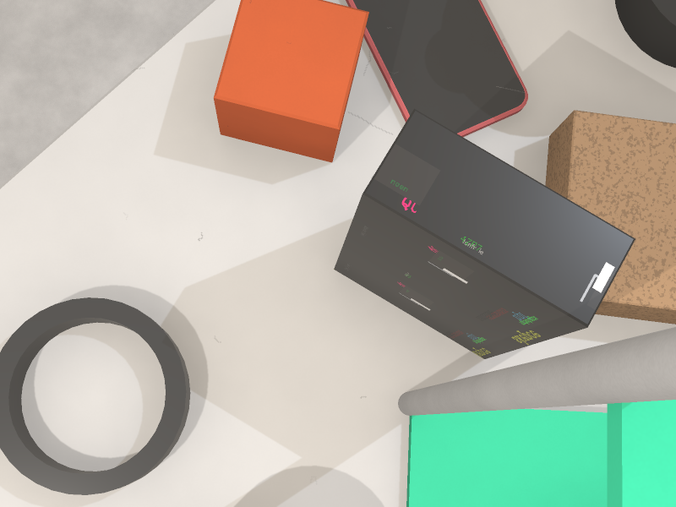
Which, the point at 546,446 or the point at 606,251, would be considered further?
the point at 546,446

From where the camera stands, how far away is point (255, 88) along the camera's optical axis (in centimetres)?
46.4

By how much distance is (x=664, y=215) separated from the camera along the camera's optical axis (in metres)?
0.483

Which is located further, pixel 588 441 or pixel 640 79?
pixel 640 79

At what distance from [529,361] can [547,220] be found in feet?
0.596

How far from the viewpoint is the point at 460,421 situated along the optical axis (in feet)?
1.628

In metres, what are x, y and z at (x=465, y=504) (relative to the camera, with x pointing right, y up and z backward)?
(0.065, -0.128, -0.489)

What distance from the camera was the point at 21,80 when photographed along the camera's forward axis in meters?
1.372

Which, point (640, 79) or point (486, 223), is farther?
point (640, 79)

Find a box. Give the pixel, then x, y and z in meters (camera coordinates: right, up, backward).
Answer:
(477, 244), at (0.050, 0.003, -0.344)

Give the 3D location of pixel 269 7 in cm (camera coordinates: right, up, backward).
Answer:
(-3.4, 12.1, -47.2)

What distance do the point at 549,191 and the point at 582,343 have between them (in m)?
0.190

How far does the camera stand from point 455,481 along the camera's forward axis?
1.610ft

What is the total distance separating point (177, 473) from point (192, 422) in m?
0.026

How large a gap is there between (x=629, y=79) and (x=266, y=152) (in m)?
0.210

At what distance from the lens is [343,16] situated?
0.474 meters

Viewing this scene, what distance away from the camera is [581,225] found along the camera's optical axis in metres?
0.348

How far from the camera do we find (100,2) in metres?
1.400
